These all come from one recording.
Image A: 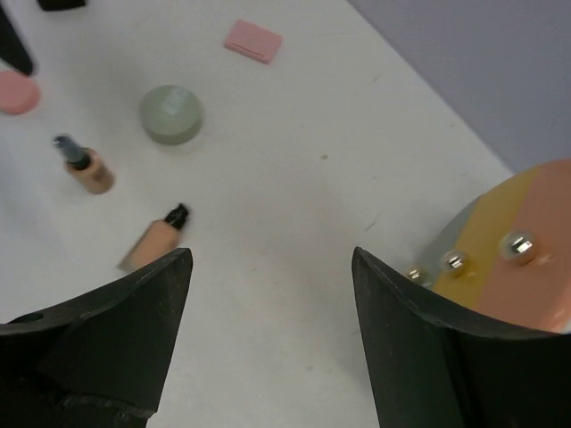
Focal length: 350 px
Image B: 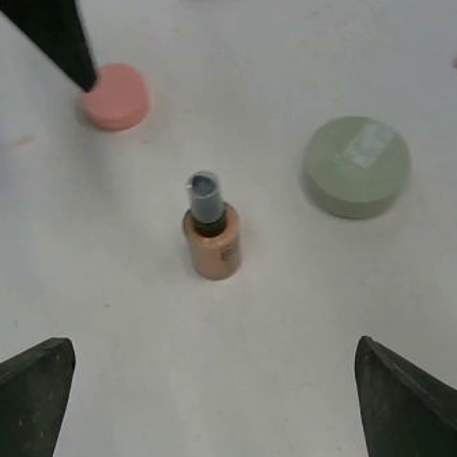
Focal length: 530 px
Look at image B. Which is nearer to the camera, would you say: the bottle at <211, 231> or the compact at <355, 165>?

bottle

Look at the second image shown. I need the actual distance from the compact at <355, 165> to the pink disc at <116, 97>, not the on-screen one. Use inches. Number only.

8

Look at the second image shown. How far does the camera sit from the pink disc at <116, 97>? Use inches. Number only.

17

